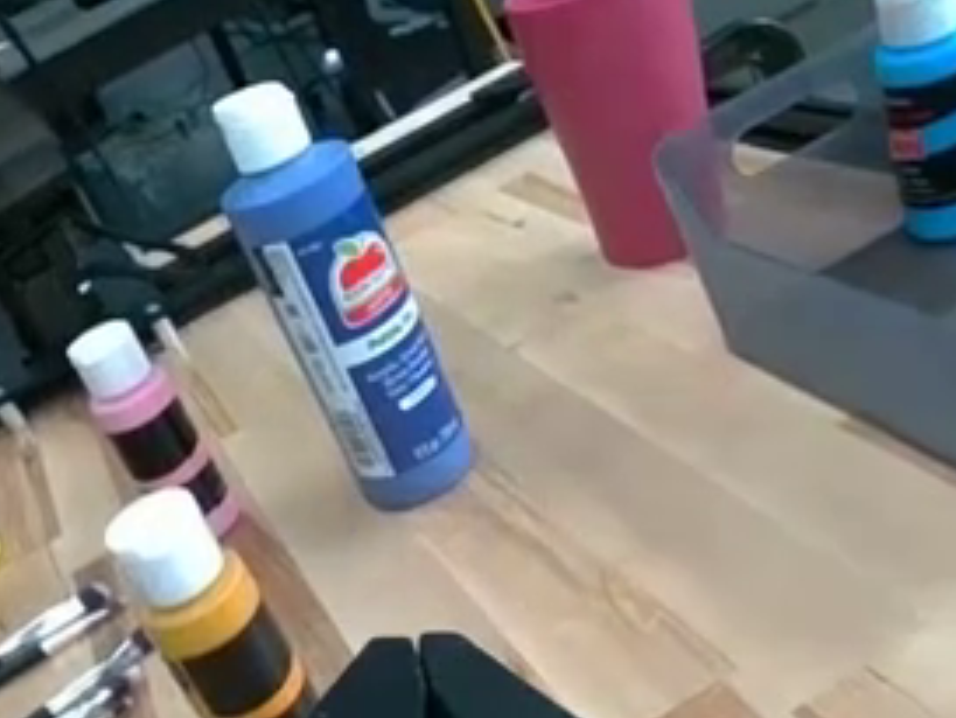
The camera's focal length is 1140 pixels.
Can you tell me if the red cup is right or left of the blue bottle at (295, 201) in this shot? Right
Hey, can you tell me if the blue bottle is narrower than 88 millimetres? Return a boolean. True
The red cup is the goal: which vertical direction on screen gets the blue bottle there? Up
